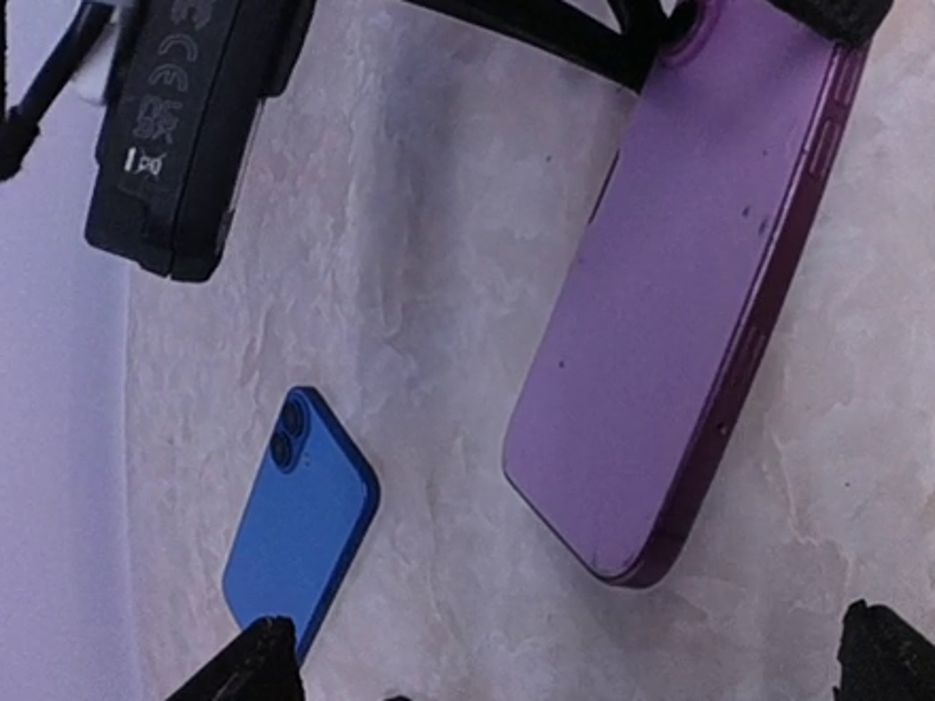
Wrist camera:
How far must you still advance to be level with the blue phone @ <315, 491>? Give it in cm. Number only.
16
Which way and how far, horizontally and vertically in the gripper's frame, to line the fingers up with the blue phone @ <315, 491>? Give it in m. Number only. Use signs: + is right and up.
-0.10, -0.12
